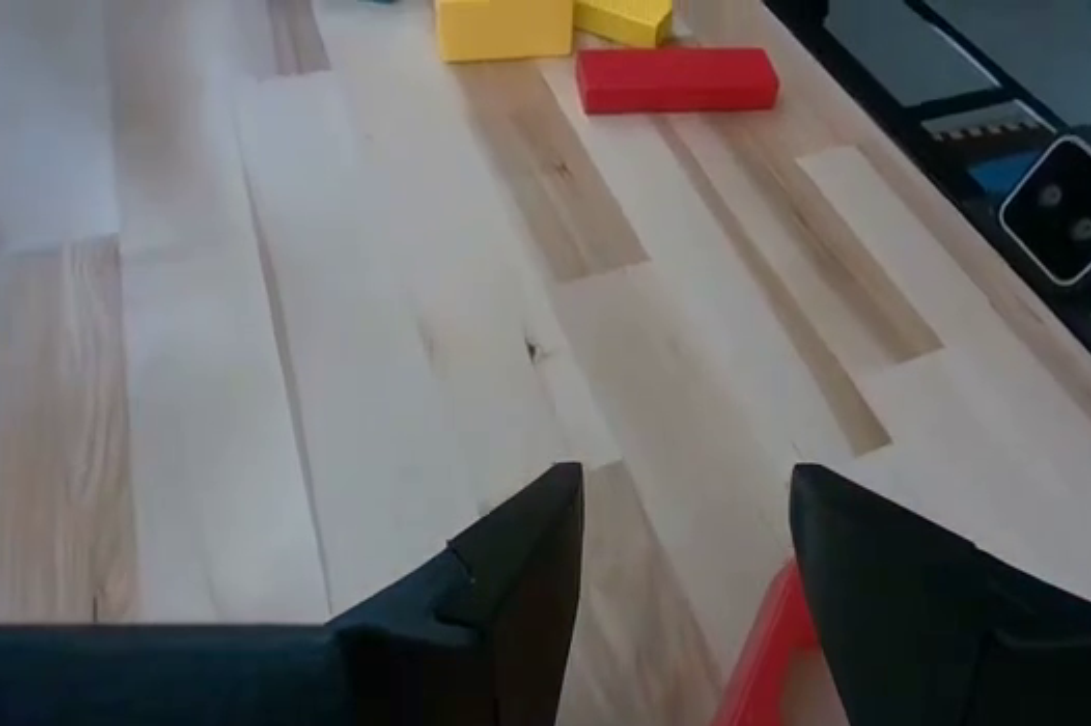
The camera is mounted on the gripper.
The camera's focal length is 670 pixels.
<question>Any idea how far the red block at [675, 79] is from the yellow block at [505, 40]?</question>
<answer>Approx. 8.2 cm.</answer>
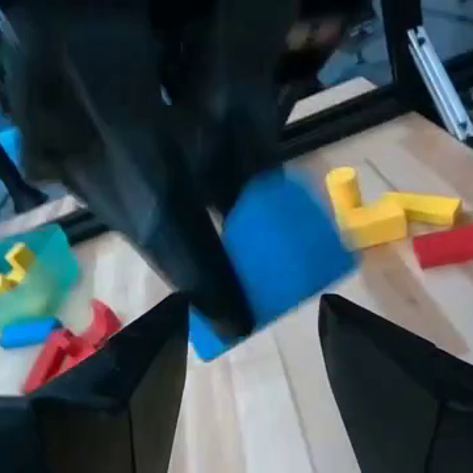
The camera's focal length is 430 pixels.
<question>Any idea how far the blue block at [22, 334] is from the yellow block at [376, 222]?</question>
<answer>Approx. 40.2 cm.</answer>
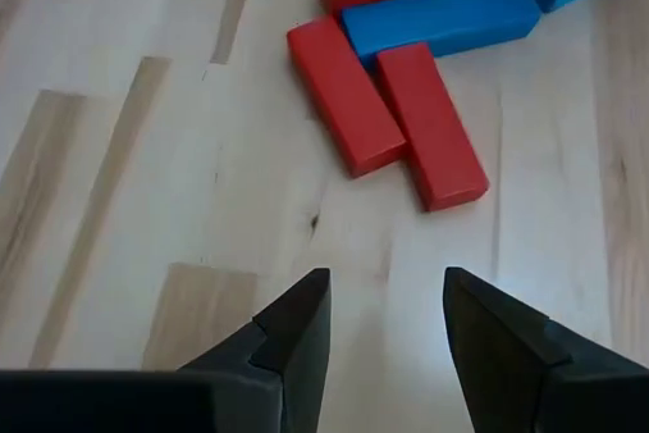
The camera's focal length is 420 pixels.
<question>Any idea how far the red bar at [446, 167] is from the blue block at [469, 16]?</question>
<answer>Approx. 8.0 cm.</answer>
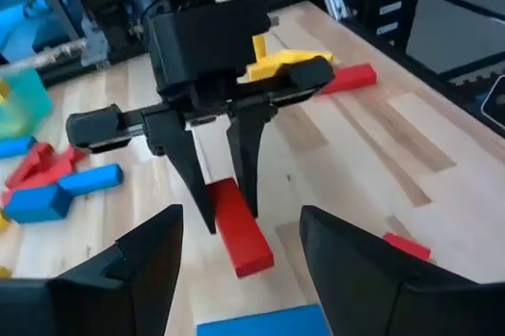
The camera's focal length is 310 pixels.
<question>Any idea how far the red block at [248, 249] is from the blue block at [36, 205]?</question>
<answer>Approx. 25.7 cm.</answer>
